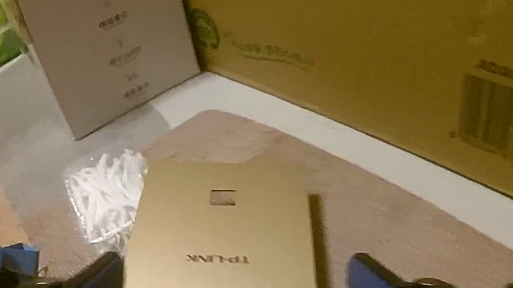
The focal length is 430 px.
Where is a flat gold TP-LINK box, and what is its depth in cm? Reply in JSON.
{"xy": [226, 241], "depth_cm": 19.7}
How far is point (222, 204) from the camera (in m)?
0.213
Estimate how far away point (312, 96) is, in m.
0.302
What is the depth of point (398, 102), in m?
0.243
